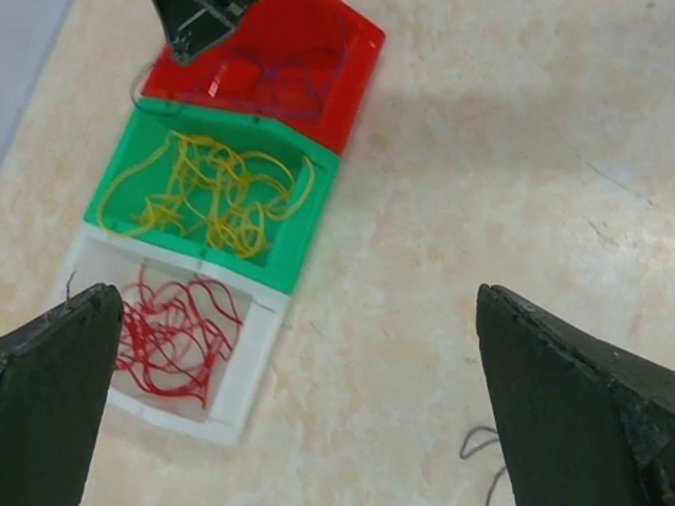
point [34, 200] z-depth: 62.5 cm
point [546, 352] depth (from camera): 11.0 cm
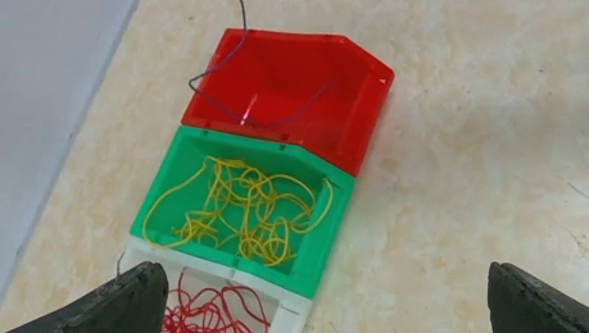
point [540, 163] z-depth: 48.8 cm
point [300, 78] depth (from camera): 61.2 cm
